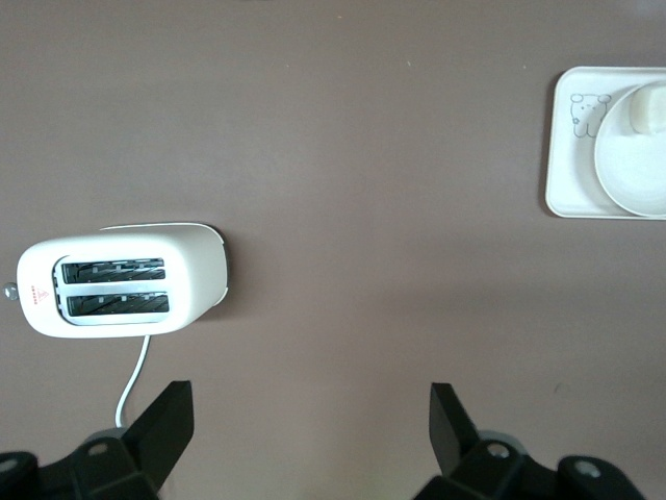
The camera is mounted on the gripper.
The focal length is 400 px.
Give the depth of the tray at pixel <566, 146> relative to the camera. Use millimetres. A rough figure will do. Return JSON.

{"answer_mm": 609}

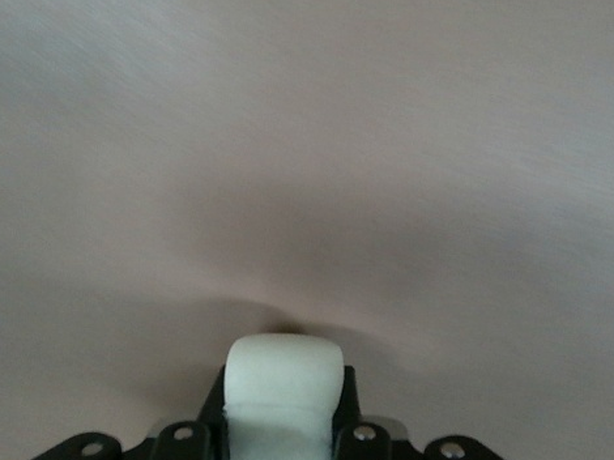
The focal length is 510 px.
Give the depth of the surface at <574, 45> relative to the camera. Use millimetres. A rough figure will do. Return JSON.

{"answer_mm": 159}

